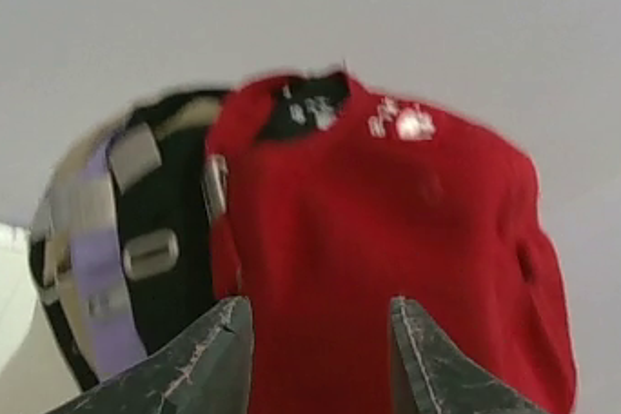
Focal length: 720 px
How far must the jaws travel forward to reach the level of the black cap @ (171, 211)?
80 millimeters

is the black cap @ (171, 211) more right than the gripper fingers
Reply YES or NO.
NO

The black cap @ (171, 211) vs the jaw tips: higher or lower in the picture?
higher

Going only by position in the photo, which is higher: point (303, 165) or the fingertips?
point (303, 165)

